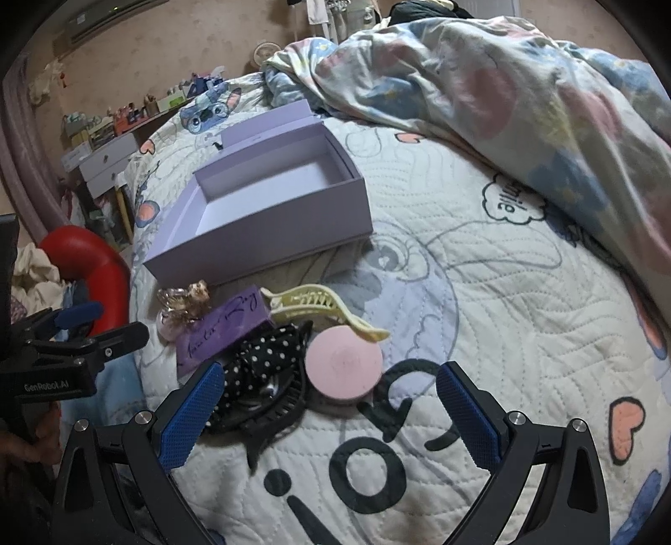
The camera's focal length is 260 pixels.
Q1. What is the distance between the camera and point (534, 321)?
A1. Approx. 0.163 metres

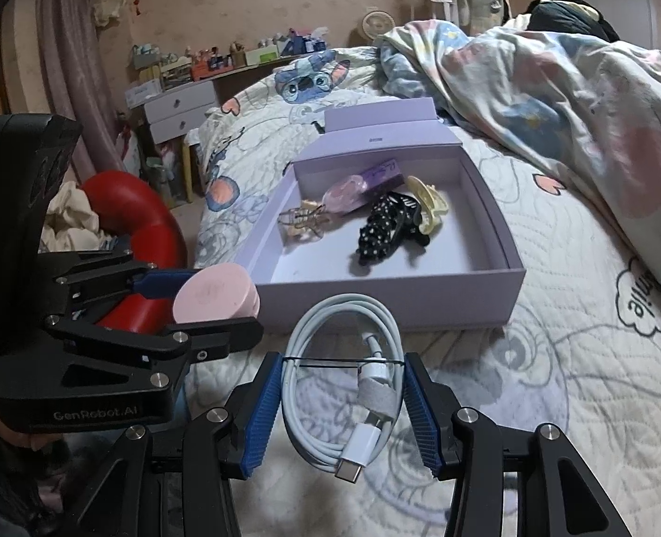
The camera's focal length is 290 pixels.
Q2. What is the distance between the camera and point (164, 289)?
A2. Approx. 0.157 metres

